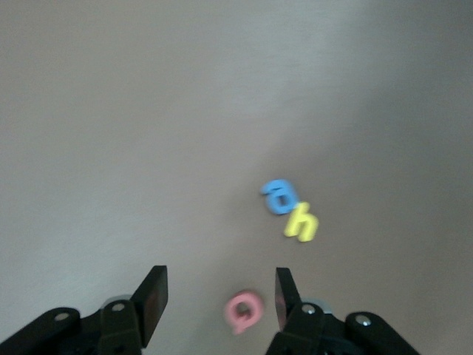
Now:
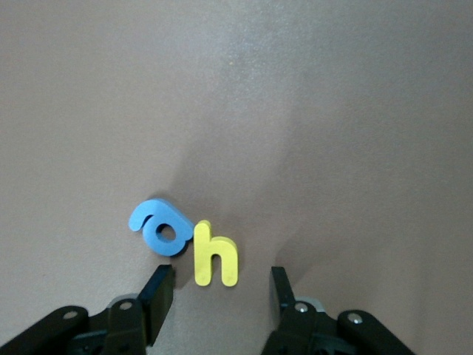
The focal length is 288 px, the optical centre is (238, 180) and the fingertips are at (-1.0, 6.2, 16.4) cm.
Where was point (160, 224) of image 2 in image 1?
[282, 195]
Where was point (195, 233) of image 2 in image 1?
[296, 207]
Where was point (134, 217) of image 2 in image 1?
[266, 186]
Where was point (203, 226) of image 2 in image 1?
[303, 205]
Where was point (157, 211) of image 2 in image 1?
[284, 187]
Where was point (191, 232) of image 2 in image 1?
[296, 205]
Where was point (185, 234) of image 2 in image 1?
[293, 205]
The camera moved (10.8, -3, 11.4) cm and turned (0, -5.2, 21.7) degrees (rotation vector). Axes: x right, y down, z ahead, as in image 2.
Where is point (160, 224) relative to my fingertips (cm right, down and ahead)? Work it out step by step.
In image 1: (282, 195)
Lens distortion: small
Without the rotation = (282, 195) rotated by (0, 5.2, -21.7) degrees = (311, 173)
Disparity in x = 311 − 160 = 151 px
Pixels from centre = 311 − 238 = 73 px
Depth = (focal length × move right − pixels from centre × move ahead) ÷ disparity = (288 × 10.8 − 73 × 11.4) ÷ 151 = (3110.4 − 832.2) ÷ 151 = 2278.2 ÷ 151 = 15.1 cm
Right of the camera = (x − centre x) × depth ÷ focal length = (160 − 238) × 15.1 ÷ 288 = -4.1 cm
Down from the camera = (y − centre y) × depth ÷ focal length = (224 − 180) × 15.1 ÷ 288 = 2.3 cm
From the fingertips = (right, down, depth) − fingertips = (-4.1, 2.3, 15.1) − (-1.0, 6.2, 16.4) = (-3.1, -3.9, -1.3) cm
If I closed now, would that point be between the fingertips? no
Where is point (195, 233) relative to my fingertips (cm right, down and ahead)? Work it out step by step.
In image 1: (296, 207)
Lens distortion: small
Without the rotation = (296, 207) rotated by (0, 5.2, -21.7) degrees = (329, 179)
Disparity in x = 329 − 195 = 134 px
Pixels from centre = 329 − 238 = 91 px
Depth = (focal length × move right − pixels from centre × move ahead) ÷ disparity = (288 × 10.8 − 91 × 11.4) ÷ 134 = (3110.4 − 1037.4) ÷ 134 = 2073 ÷ 134 = 15.5 cm
Right of the camera = (x − centre x) × depth ÷ focal length = (195 − 238) × 15.5 ÷ 288 = -2.3 cm
Down from the camera = (y − centre y) × depth ÷ focal length = (233 − 180) × 15.5 ÷ 288 = 2.9 cm
From the fingertips = (right, down, depth) − fingertips = (-2.3, 2.9, 15.5) − (-1.0, 6.2, 16.4) = (-1.3, -3.3, -0.9) cm
If I closed now, would that point be between the fingertips? no
